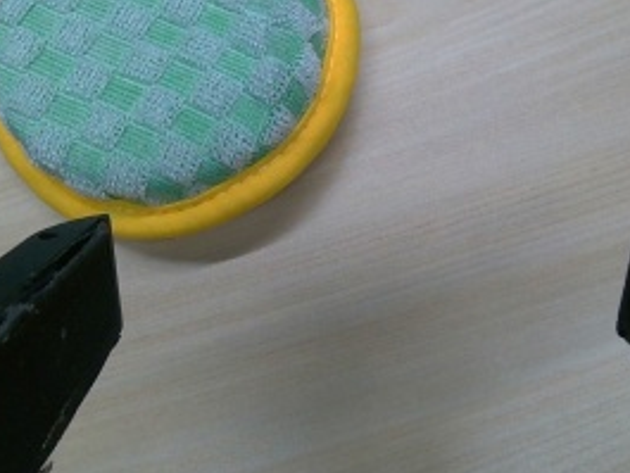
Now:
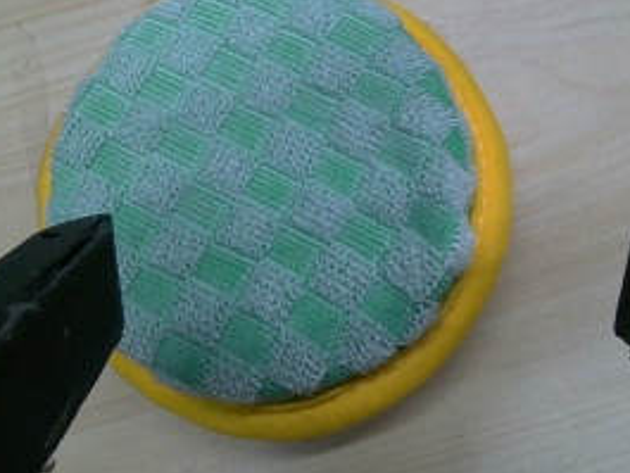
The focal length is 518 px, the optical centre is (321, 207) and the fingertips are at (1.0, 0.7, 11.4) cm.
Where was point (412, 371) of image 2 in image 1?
[275, 176]
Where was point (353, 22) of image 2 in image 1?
out of view
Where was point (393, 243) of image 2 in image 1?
[254, 66]
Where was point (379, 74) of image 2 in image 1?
out of view
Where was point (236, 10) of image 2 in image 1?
out of view
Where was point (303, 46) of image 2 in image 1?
out of view
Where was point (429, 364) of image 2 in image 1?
[288, 168]
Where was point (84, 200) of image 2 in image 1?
[14, 47]
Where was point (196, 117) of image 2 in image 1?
out of view
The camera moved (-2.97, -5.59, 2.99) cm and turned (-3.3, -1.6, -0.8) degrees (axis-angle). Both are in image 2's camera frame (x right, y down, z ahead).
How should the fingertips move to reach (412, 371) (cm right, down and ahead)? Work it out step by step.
Same point in image 1: (275, 176)
Lens distortion: small
With the camera's turn undone = (275, 176) rotated by (3.3, 1.6, 0.8) degrees = (290, 145)
Disparity in y = 145 - 371 = -226 px
Pixels from centre = 145 - 207 = -62 px
Depth = (focal length * move down - pixels from centre * move ahead) / disparity = (518 * (-5.59) - (-62) * 2.99) / (-226) = (-2895.62 - (-185.38)) / (-226) = -2710.24 / (-226) = 12.0 cm
Right of the camera = (x - centre x) * depth / focal length = (412 - 321) * 12.0 / 518 = 2.1 cm
Down from the camera = (y - centre y) * depth / focal length = (371 - 207) * 12.0 / 518 = 3.8 cm
Offset = (right, down, depth) - fingertips = (2.1, 3.8, 12.0) - (1.0, 0.7, 11.4) = (1.1, 3.1, 0.6) cm
Would closing now pinch that exact spot? no
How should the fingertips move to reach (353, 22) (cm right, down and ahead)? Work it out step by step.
Same point in image 1: out of view, so can't triangulate
Depth ~ 12.5 cm
Right of the camera = (x - centre x) * depth / focal length = (353 - 321) * 12.5 / 518 = 0.8 cm
Down from the camera = (y - centre y) * depth / focal length = (22 - 207) * 12.5 / 518 = -4.5 cm
Offset = (right, down, depth) - fingertips = (0.8, -4.5, 12.5) - (1.0, 0.7, 11.4) = (-0.2, -5.2, 1.1) cm
Would closing now pinch that exact spot? no
